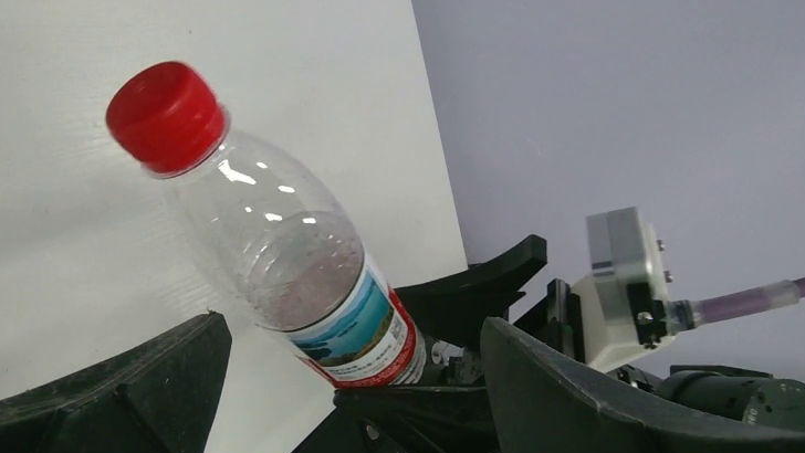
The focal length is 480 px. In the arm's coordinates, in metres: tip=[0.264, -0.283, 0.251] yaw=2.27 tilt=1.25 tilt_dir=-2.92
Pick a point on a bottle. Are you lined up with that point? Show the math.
Bottle: at (272, 236)
Where the gripper would land if lowered straight down: (45, 321)
Gap right in the image ≈ 0.011 m
Gap up in the image ≈ 0.035 m
Image right, in the arm's axes = (cos(yaw), sin(yaw)) = (cos(2.27), sin(2.27)) = (-0.644, 0.765)
Image up, in the arm's axes = (-sin(yaw), cos(yaw)) = (-0.765, -0.644)
Move = gap right × image right + gap up × image up = 0.011 × (-0.644, 0.765) + 0.035 × (-0.765, -0.644) = (-0.034, -0.014) m
New position = tip + move = (0.264, -0.283) + (-0.034, -0.014) = (0.230, -0.297) m
Distance to move = √((-0.034)² + (-0.014)²) = 0.037 m
Lined up (within 0.02 m)? 0.037 ≥ 0.02, so no
